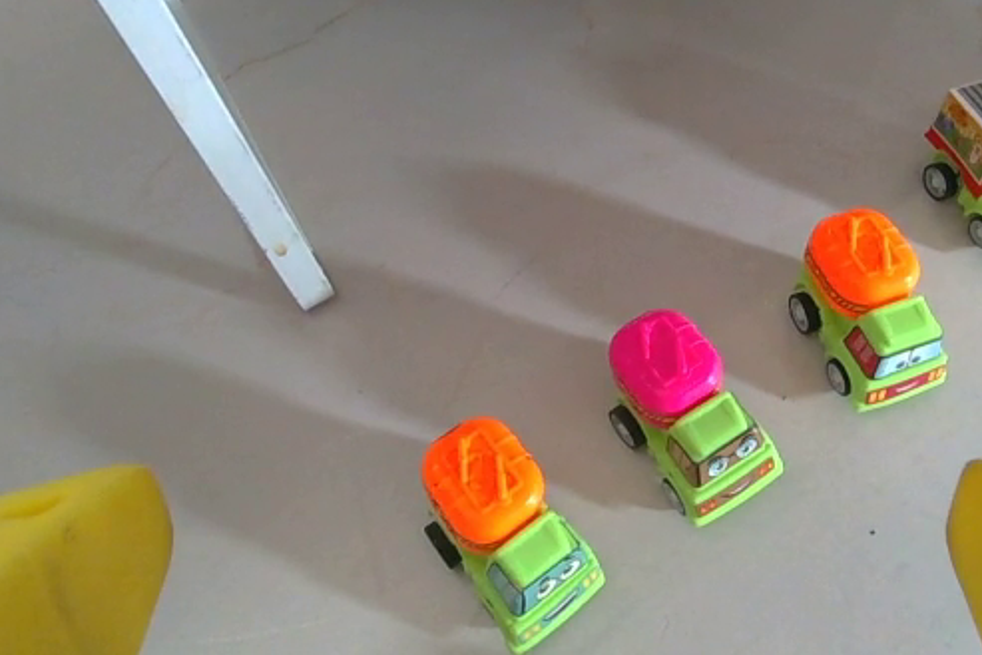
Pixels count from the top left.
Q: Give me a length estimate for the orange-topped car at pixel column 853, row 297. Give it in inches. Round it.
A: 2 inches
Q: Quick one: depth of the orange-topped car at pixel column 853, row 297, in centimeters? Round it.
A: 21 centimeters
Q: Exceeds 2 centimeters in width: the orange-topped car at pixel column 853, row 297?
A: yes
